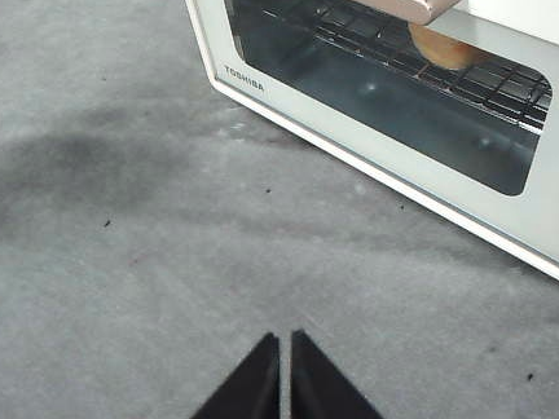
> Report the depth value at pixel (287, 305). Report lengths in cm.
38.1 cm
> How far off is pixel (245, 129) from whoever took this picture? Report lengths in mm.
487 mm
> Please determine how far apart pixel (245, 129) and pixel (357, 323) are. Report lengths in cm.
19.9 cm
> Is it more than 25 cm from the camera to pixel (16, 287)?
yes
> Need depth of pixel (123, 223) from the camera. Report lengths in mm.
441 mm
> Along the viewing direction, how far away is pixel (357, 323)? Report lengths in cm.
36.7 cm
